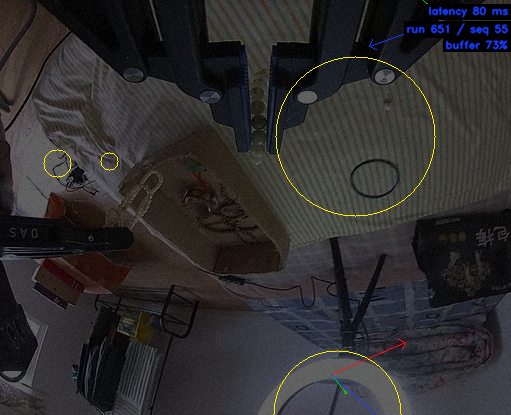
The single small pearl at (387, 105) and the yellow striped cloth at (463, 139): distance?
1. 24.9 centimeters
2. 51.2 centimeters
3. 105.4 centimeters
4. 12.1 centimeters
4. 12.1 centimeters
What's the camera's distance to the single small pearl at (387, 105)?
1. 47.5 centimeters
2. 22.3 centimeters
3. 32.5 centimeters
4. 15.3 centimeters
2. 22.3 centimeters
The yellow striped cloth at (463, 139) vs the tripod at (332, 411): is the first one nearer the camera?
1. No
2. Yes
2. Yes
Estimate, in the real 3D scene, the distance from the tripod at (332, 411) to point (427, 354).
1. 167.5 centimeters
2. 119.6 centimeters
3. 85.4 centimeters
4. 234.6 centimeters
3. 85.4 centimeters
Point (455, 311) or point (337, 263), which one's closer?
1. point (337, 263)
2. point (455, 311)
1. point (337, 263)
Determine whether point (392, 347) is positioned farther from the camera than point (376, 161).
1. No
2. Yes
2. Yes
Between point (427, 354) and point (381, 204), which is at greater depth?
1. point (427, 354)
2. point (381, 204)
1. point (427, 354)
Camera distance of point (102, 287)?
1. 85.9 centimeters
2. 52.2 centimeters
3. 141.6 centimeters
3. 141.6 centimeters
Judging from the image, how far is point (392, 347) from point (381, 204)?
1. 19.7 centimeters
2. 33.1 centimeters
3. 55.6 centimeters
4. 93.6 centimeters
4. 93.6 centimeters
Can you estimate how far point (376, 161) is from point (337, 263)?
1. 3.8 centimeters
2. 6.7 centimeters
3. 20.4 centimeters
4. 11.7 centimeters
3. 20.4 centimeters
